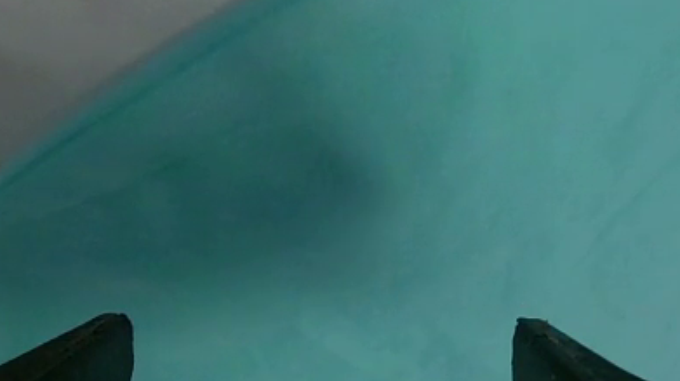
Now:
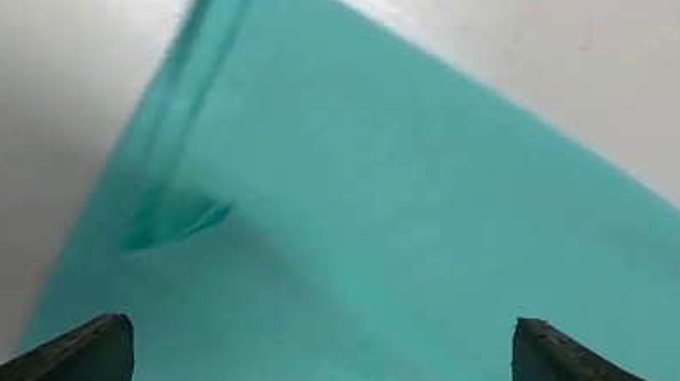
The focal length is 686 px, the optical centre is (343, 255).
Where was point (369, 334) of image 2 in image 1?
[520, 93]
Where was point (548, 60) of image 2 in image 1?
out of view
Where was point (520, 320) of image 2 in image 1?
on the gripper
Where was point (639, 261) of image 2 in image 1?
out of view
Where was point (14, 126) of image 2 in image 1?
out of view
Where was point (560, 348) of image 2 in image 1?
on the gripper
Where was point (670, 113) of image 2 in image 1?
out of view
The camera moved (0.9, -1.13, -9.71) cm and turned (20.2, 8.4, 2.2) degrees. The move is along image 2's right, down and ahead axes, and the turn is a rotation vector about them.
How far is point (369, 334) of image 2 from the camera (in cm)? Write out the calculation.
In image 1: (520, 93)
Lens distortion: small
With the camera's turn undone = (520, 93) rotated by (-20.2, -8.4, -2.2) degrees = (411, 335)
Parallax in x = 411 - 369 = 42 px
Pixels from centre = 411 - 343 = 68 px
Depth = (focal length * move right - pixels from centre * move ahead) / parallax = (686 * 0.9 - 68 * (-9.71)) / 42 = (617.4 - (-660.28)) / 42 = 1277.68 / 42 = 30.4 cm
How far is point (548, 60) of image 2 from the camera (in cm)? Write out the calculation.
In image 1: out of view, so can't triangulate
Depth by eye ~ 28.7 cm
